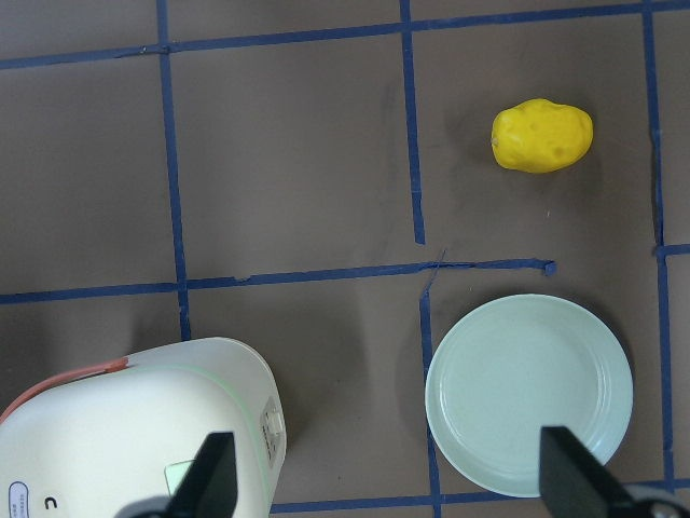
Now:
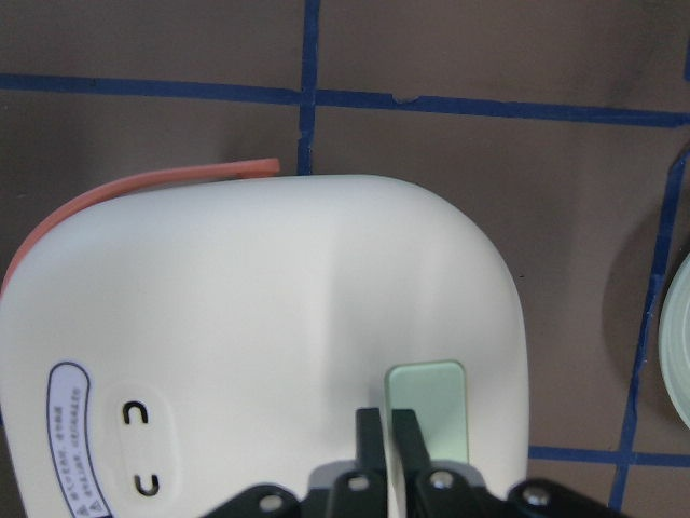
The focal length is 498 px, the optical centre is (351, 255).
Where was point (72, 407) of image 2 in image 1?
[21, 503]
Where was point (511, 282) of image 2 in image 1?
[242, 412]
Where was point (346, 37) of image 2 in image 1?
[200, 246]
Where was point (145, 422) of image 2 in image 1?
[55, 507]
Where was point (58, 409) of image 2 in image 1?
[14, 505]
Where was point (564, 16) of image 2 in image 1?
[332, 216]
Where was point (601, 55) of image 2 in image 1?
[359, 235]
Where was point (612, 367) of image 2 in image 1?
[412, 435]
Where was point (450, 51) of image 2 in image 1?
[265, 246]
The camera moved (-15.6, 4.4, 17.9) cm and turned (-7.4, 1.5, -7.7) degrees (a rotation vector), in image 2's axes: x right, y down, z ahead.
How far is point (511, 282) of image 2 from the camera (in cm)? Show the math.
Same point in image 1: (242, 412)
Lens distortion: small
Corrected for the turn = (242, 412) rotated by (7.4, -1.5, 7.7) degrees = (216, 328)
Disparity in x = 216 - 511 = -295 px
Pixels from centre = 216 - 351 = -135 px
Depth = (focal length * move right - pixels from centre * move ahead) / disparity = (498 * (-15.6) - (-135) * 17.9) / (-295) = (-7768.8 - (-2416.5)) / (-295) = -5352.3 / (-295) = 18.1 cm
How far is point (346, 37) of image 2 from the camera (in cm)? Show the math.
Same point in image 1: (200, 246)
Lens distortion: small
Corrected for the turn = (200, 246) rotated by (7.4, -1.5, 7.7) degrees = (191, 159)
Disparity in x = 191 - 346 = -155 px
Pixels from centre = 191 - 351 = -160 px
Depth = (focal length * move right - pixels from centre * move ahead) / disparity = (498 * (-15.6) - (-160) * 17.9) / (-155) = (-7768.8 - (-2864)) / (-155) = -4904.8 / (-155) = 31.6 cm
